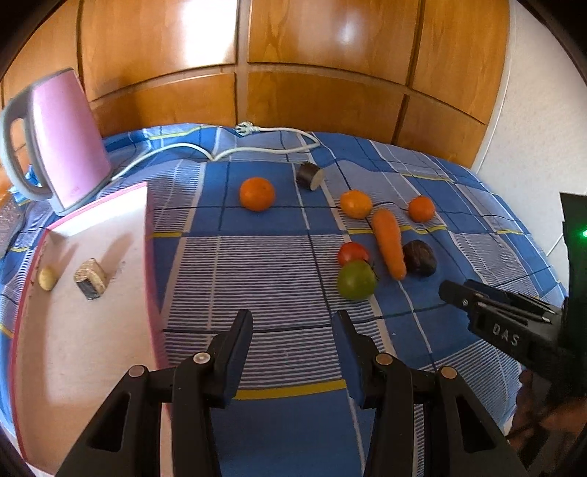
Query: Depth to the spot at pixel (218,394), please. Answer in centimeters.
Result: ~6.1 cm
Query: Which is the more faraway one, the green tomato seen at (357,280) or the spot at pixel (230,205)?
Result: the spot at pixel (230,205)
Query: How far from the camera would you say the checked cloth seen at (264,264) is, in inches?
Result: ~8.0 in
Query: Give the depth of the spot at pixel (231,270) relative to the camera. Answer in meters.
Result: ~0.195 m
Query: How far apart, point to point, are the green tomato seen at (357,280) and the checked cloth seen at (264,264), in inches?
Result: ~3.3 in
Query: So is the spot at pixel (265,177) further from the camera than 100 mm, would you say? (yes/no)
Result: yes
